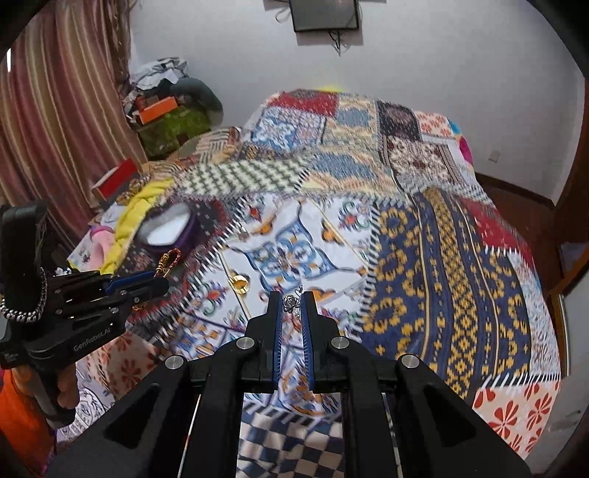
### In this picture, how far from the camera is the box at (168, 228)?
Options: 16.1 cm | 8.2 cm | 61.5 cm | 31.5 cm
31.5 cm

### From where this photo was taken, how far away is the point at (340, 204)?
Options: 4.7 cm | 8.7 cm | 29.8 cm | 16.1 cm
29.8 cm

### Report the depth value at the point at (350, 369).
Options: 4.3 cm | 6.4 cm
6.4 cm

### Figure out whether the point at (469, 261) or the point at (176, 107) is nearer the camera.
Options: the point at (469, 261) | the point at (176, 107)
the point at (469, 261)

